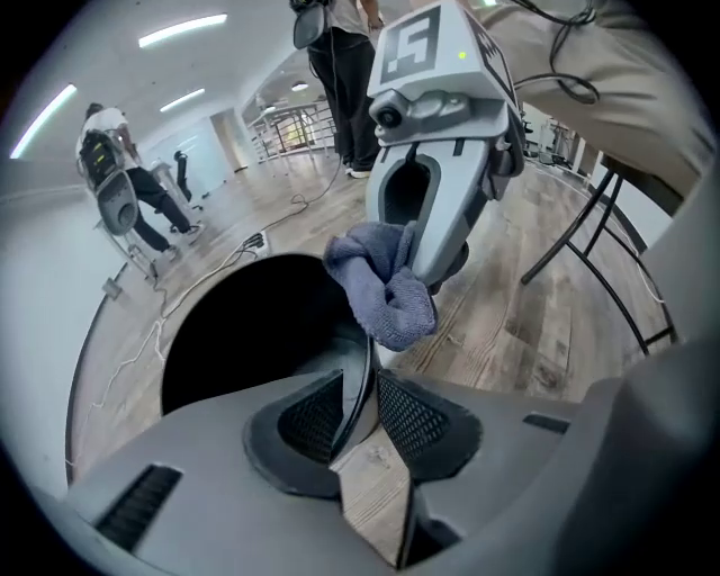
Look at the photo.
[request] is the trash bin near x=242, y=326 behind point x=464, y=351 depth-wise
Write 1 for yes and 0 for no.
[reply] 0
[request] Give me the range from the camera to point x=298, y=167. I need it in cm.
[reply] 183.0 cm
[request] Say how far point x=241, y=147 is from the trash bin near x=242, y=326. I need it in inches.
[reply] 239.8 in
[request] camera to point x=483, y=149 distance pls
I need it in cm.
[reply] 6.5 cm
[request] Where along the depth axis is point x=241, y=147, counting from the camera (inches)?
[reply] 133.6 in
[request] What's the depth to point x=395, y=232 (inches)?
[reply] 4.1 in
